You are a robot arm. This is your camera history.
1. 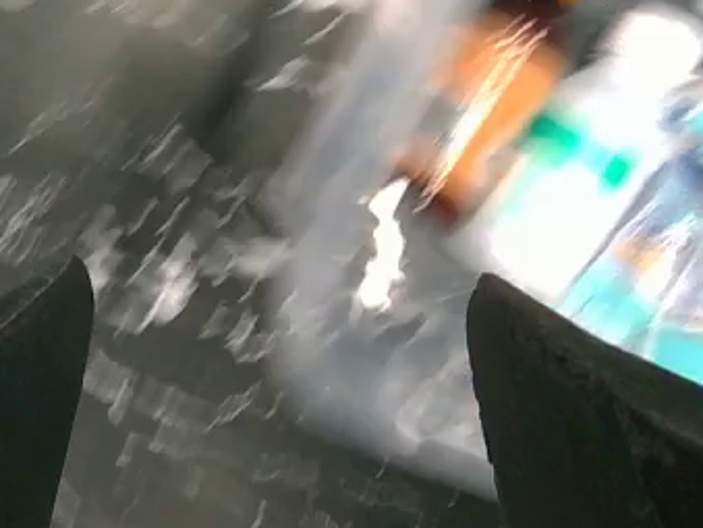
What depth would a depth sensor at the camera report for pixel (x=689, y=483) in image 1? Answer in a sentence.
I'd estimate 7.0 cm.
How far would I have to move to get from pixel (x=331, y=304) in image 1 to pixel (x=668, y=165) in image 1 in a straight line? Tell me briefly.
12.8 cm
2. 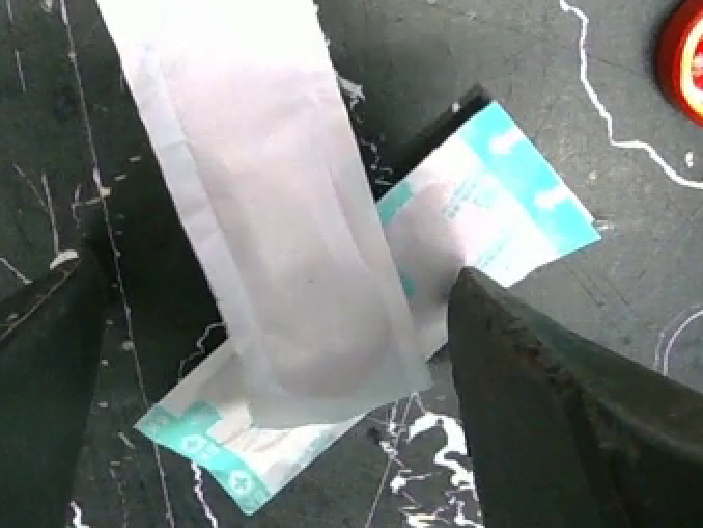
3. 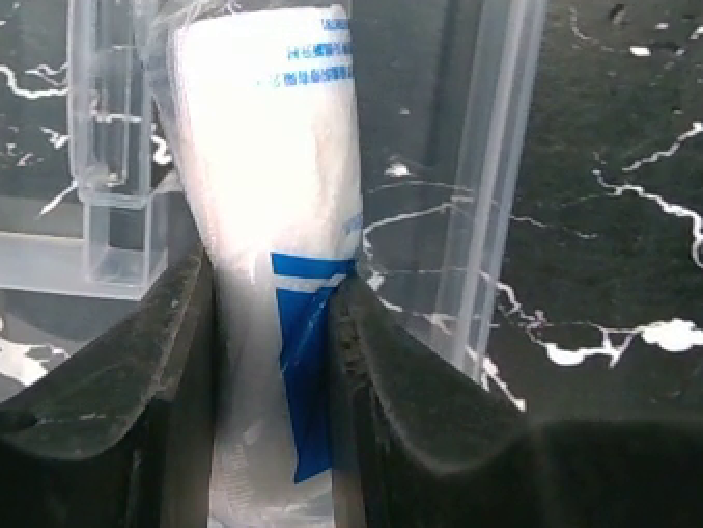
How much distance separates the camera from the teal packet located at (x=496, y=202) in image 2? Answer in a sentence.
Its depth is about 14.7 cm.
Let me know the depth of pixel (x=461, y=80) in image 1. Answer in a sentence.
I'd estimate 24.6 cm.
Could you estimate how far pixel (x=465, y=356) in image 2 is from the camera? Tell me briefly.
About 13.7 cm.
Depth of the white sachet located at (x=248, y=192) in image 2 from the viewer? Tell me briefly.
Depth: 12.8 cm.
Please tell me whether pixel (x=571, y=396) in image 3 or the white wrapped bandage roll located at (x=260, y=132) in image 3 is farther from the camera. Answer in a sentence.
Pixel (x=571, y=396) in image 3 lies farther out.
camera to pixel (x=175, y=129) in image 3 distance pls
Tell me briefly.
Approximately 13.2 cm.
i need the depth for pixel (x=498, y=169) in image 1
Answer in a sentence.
The camera is 26.2 cm from pixel (x=498, y=169) in image 1.
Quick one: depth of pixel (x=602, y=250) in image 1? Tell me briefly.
Around 27.6 cm.
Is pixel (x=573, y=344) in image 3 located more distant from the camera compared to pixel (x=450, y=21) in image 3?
yes
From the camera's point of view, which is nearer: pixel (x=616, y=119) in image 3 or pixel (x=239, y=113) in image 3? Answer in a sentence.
The closer one is pixel (x=239, y=113) in image 3.
